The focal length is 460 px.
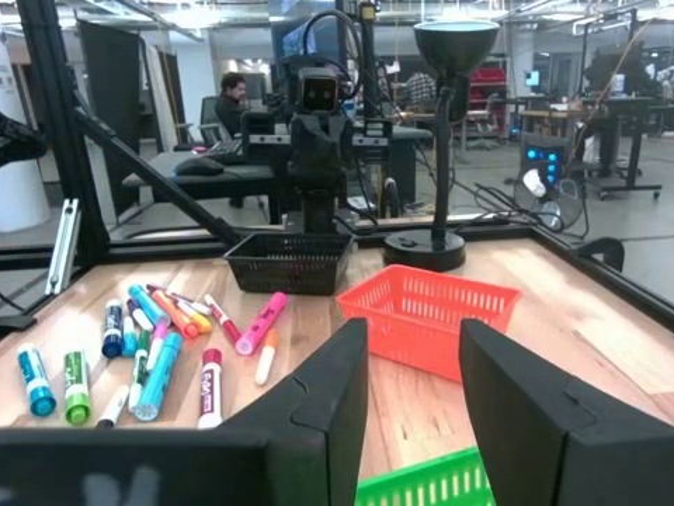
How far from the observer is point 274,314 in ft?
1.721

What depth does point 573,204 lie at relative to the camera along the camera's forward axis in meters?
3.322

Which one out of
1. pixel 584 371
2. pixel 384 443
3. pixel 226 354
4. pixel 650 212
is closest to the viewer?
pixel 384 443

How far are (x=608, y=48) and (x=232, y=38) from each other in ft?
11.417

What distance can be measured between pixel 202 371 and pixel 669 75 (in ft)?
17.302

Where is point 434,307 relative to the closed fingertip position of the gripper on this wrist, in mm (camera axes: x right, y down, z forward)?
(90, 41, 391)

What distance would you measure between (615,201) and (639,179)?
79.0 centimetres

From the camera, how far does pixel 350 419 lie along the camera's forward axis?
75 mm

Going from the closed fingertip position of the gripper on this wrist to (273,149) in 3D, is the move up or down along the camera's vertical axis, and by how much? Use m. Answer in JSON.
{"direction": "up", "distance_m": 0.144}

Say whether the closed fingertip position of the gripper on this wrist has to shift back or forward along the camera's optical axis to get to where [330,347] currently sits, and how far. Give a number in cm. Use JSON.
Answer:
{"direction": "back", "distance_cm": 2.1}

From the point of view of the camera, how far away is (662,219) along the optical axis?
343.9 cm

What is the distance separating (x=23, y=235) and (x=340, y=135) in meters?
3.905

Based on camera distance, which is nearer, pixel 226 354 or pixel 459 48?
pixel 226 354

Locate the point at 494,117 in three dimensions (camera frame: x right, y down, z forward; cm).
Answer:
(157.0, -134.6, 441.7)

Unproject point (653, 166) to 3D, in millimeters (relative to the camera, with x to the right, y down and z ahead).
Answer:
(3553, -971, 4834)

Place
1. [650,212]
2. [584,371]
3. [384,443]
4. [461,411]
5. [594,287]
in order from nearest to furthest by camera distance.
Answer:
[384,443]
[461,411]
[584,371]
[594,287]
[650,212]

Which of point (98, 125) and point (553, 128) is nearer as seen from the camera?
point (98, 125)

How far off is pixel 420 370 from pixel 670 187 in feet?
16.219

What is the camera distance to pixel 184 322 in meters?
0.517

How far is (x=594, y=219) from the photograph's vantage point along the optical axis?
3553 millimetres

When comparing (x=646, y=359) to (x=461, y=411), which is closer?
(x=461, y=411)

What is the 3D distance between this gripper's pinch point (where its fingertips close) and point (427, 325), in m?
0.289

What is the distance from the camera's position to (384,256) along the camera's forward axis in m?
0.699

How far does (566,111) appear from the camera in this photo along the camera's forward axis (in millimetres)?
4035

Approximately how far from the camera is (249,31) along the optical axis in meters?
4.124

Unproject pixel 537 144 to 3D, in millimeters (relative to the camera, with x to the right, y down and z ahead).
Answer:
(1718, -934, 3787)

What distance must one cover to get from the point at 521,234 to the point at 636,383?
1.398ft
